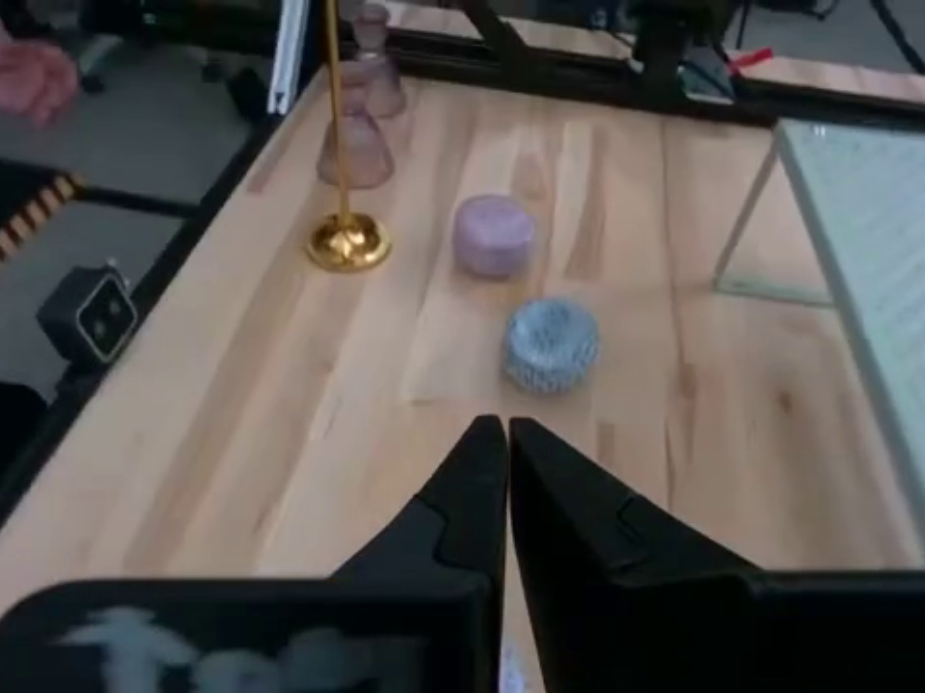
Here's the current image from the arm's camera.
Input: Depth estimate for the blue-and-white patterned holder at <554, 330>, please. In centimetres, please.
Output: 39.4 centimetres.
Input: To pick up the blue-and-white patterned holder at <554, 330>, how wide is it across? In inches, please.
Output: 2.3 inches.
